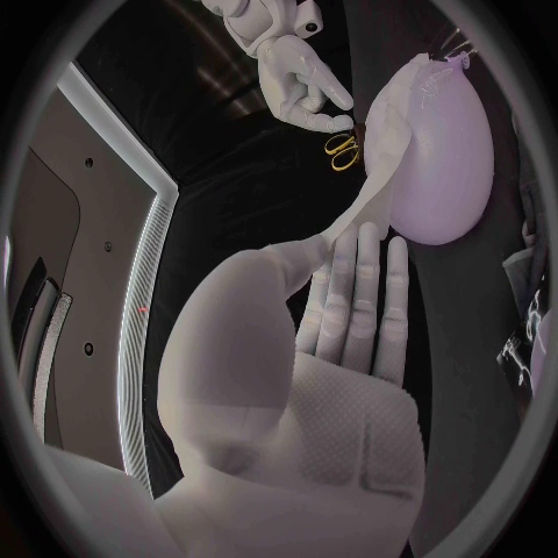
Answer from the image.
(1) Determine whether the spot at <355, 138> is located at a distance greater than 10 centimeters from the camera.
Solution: yes
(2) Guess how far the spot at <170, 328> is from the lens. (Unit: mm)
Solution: around 976 millimeters
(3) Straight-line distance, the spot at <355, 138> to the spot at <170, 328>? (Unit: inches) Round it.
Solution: around 52 inches
